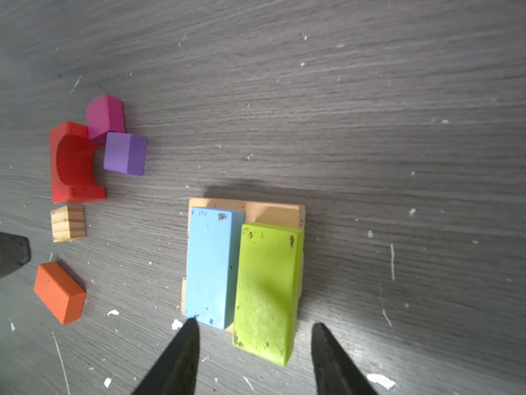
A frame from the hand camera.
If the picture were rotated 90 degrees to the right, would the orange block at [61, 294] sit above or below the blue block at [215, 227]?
Above.
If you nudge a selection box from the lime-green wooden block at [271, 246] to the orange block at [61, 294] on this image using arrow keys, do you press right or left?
Left.
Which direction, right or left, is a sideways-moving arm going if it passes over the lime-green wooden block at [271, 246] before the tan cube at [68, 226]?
Left.
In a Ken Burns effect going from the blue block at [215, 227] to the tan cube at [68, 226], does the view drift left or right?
Left.
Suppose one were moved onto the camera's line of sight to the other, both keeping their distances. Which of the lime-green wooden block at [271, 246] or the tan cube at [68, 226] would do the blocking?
The lime-green wooden block.
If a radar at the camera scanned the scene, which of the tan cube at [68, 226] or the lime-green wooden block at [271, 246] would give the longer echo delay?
The tan cube.
